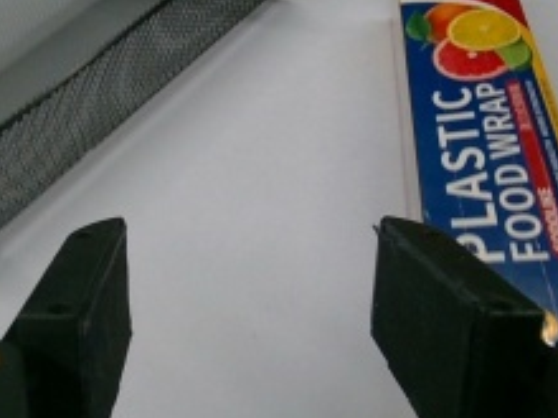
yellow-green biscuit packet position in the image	Yellow-green biscuit packet not found
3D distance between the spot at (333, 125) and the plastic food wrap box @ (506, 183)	13 cm
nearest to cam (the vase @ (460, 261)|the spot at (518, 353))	Not in the image
